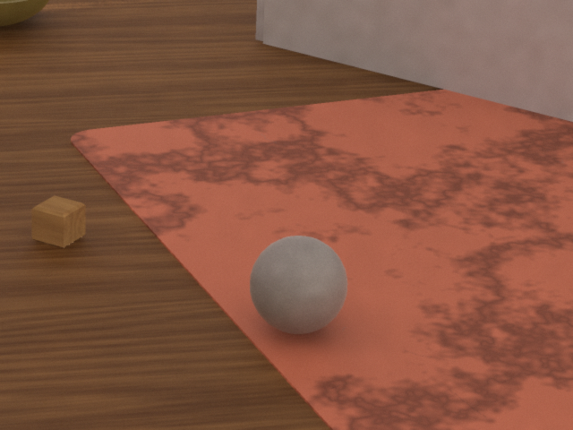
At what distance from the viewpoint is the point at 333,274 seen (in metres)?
0.832

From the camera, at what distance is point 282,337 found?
2.779 feet

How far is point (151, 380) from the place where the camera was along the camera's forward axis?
80.8cm

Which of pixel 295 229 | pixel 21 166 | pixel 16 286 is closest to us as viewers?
pixel 16 286

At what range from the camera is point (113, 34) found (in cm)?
122.5

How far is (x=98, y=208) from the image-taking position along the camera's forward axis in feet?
3.185

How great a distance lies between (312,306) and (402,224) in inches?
5.89

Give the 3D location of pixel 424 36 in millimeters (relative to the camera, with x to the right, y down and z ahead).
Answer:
(82, -106, 1150)

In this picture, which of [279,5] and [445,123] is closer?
[445,123]

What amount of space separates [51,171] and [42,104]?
0.101 m

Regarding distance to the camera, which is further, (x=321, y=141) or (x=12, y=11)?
(x=12, y=11)

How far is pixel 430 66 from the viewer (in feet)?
3.787

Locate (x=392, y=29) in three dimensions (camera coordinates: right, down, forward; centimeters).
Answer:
(6.3, -11.1, 116.1)

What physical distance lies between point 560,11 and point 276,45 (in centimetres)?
20.0

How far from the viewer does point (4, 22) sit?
1.216 metres

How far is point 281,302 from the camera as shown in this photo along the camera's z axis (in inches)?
32.59

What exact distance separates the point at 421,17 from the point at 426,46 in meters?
0.017
